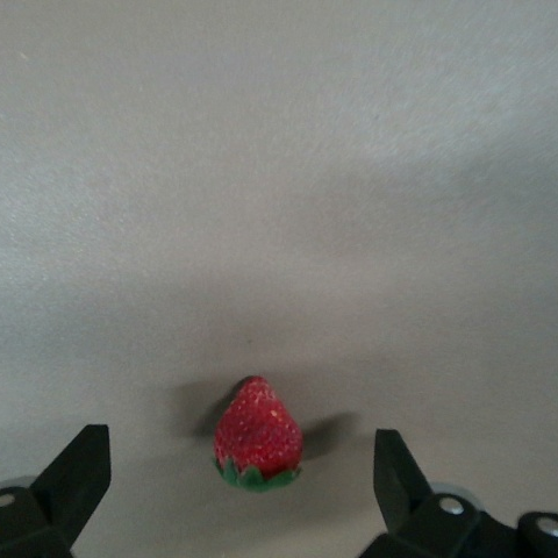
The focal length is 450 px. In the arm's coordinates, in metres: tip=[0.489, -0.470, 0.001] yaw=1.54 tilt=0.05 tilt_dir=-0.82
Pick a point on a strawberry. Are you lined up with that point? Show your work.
Strawberry: at (258, 444)
Going straight down, the gripper lands at: (242, 454)
Offset right in the image ≈ 0.008 m
Offset up in the image ≈ 0.011 m
Image right, in the arm's axes = (cos(yaw), sin(yaw)) = (cos(1.54), sin(1.54)) = (0.031, 1.000)
Image up, in the arm's axes = (-sin(yaw), cos(yaw)) = (-1.000, 0.031)
Move = offset right × image right + offset up × image up = 0.008 × (0.031, 1.000) + 0.011 × (-1.000, 0.031) = (-0.011, 0.008) m
New position = tip + move = (0.489, -0.470) + (-0.011, 0.008) = (0.478, -0.462) m
Distance to move = √((-0.011)² + 0.008²) = 0.014 m
Lined up (within 0.02 m)? 0.014 < 0.02, so yes
